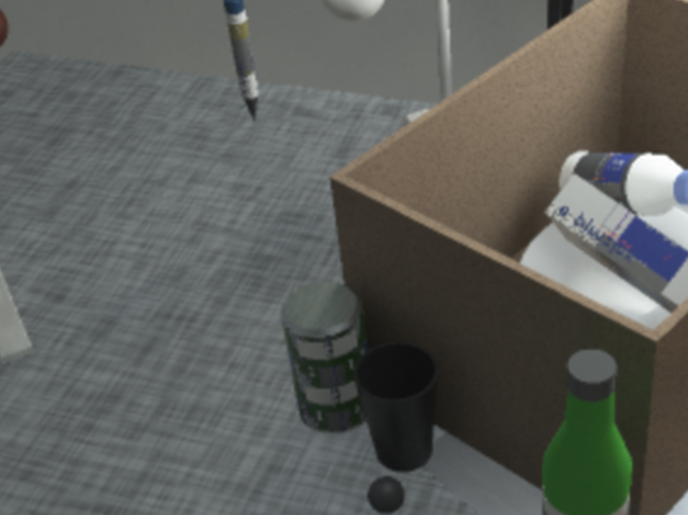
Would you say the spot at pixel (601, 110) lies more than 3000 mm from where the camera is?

No

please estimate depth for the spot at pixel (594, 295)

1104 mm

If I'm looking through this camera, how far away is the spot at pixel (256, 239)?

1269 mm

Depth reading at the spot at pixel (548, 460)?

811 mm

